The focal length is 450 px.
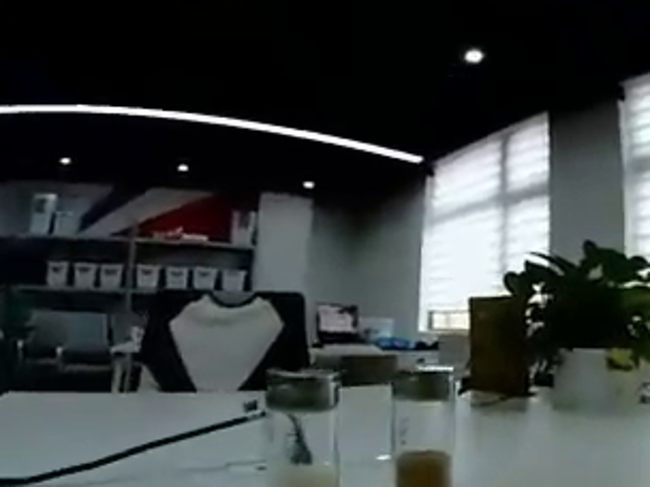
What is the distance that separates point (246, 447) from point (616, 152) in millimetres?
2820

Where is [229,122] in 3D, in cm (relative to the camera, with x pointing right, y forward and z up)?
(-84.0, 366.1, 101.9)

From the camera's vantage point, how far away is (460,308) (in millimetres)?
3739

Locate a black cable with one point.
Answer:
[45,477]

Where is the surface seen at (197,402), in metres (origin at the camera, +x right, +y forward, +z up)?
(-0.277, 0.866, -0.304)

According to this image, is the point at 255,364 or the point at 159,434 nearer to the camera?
the point at 159,434

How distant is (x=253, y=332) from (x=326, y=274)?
4281mm

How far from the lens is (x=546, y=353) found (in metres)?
0.83

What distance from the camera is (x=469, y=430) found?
0.63 metres

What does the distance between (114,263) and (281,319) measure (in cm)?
423.5

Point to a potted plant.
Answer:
(591, 319)

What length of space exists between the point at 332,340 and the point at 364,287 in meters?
2.23

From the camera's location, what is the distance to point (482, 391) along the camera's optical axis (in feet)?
3.38

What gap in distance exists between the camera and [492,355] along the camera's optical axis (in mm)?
1024

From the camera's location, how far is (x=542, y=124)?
3.15 metres

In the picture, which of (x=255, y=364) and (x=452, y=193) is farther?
(x=452, y=193)

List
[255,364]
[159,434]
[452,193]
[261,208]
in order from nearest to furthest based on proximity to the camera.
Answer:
[159,434]
[255,364]
[452,193]
[261,208]

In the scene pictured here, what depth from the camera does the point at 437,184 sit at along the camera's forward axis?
441.3 cm

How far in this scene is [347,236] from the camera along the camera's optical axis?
5.70 m
